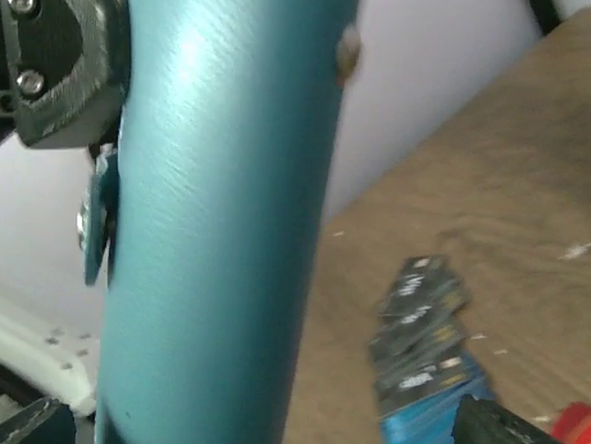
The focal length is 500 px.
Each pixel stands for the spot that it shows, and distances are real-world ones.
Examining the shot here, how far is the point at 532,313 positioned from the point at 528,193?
6.44 inches

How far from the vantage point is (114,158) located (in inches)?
2.91

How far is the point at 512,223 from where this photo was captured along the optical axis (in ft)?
1.74

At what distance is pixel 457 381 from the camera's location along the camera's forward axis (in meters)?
0.41

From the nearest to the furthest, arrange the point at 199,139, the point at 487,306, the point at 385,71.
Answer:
1. the point at 199,139
2. the point at 487,306
3. the point at 385,71

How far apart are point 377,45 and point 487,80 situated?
0.687 ft

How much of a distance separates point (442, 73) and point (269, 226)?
83.1 centimetres

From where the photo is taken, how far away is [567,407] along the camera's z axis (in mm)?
357

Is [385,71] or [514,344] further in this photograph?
[385,71]

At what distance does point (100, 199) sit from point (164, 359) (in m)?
0.03

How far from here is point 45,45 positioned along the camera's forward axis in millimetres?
134

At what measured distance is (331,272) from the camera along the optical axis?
2.152ft

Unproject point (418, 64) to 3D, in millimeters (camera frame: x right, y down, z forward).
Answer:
(190, -243, 805)

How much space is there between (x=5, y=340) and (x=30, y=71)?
0.37 metres

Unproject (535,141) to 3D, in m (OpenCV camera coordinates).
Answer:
(0.279, -0.093, 0.609)

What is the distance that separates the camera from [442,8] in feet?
2.59

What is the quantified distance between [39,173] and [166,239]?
69.5 cm

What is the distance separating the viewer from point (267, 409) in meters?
0.07

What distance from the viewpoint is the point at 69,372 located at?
432 millimetres

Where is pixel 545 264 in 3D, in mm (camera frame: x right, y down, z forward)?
(224, 39, 465)

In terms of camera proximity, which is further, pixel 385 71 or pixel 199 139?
pixel 385 71

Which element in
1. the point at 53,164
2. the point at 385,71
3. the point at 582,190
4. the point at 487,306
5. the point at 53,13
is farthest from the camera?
the point at 385,71
